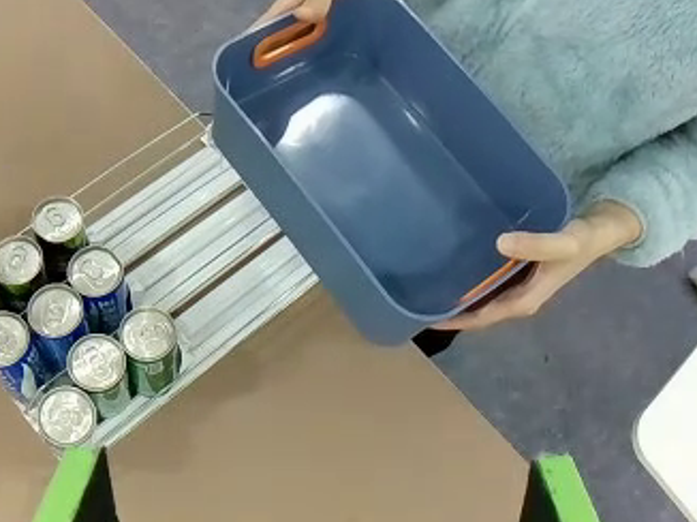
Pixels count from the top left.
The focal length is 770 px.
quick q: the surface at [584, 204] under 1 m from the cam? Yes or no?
Yes.

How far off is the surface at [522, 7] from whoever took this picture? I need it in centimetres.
About 67.2 cm.

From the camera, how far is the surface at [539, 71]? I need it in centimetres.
About 69.7 cm.

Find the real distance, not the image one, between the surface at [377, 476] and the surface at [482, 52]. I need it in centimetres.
About 44.7 cm.

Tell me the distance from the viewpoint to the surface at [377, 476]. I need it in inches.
About 31.1 in.

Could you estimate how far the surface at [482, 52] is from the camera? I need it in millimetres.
About 736 mm.

